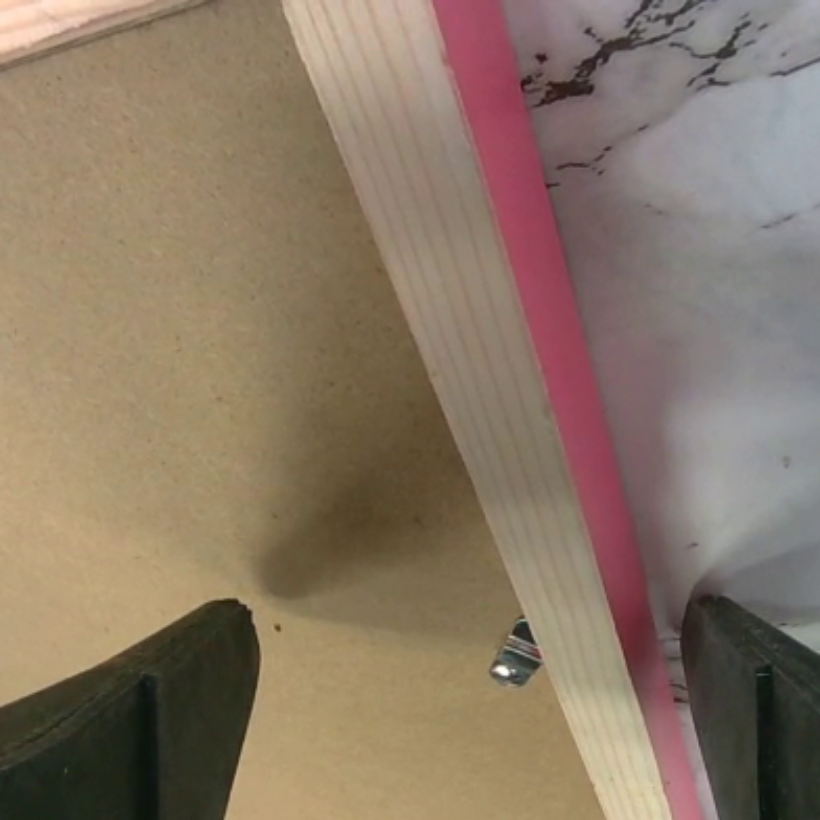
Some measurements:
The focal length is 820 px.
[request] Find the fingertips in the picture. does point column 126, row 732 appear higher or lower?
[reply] lower
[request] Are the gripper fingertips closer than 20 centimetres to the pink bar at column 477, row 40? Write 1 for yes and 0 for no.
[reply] 1
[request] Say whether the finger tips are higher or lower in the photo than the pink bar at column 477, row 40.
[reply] lower
